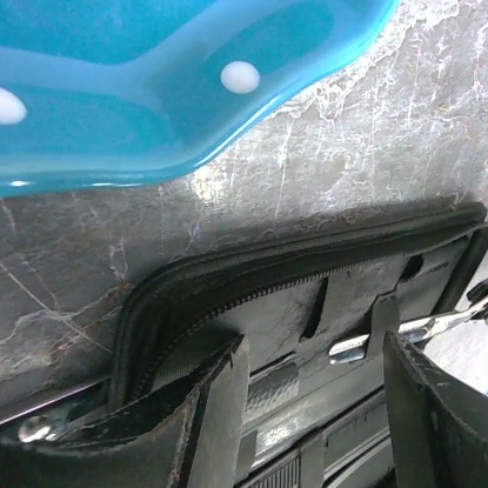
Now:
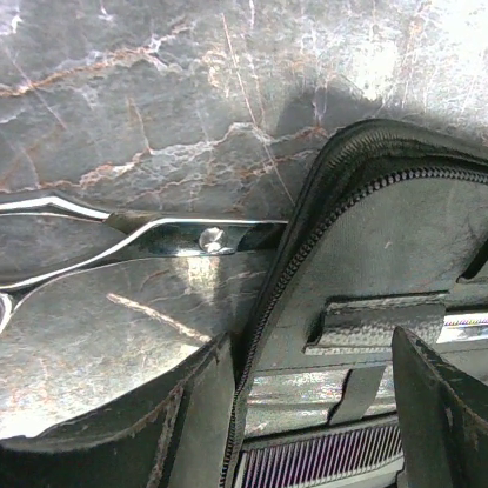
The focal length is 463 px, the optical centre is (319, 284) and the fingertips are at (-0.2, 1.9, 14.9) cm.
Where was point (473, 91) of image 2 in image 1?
[282, 197]
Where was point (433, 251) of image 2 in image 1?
[267, 331]
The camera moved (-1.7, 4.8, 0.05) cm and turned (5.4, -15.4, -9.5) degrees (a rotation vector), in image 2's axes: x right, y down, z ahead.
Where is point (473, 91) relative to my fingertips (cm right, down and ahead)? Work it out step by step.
Match in image 1: (282, 197)
Lens distortion: small
Without the rotation = (282, 197) rotated by (-5.4, 15.4, 9.5) degrees = (418, 246)
Parallax in y = 246 - 91 = 155 px
Pixels from centre = 246 - 284 = -38 px
Depth = (focal length * move down - pixels from centre * move ahead) / parallax = (463 * 4.8 - (-38) * 0.05) / 155 = (2222.4 - (-1.9)) / 155 = 2224.3 / 155 = 14.4 cm
Right of the camera = (x - centre x) * depth / focal length = (473 - 319) * 14.4 / 463 = 4.8 cm
Down from the camera = (y - centre y) * depth / focal length = (91 - 284) * 14.4 / 463 = -6.0 cm
From the fingertips = (right, down, depth) - fingertips = (4.8, -6.0, 14.4) - (-0.2, 1.9, 14.9) = (5.0, -7.9, -0.5) cm
Between the fingers? no
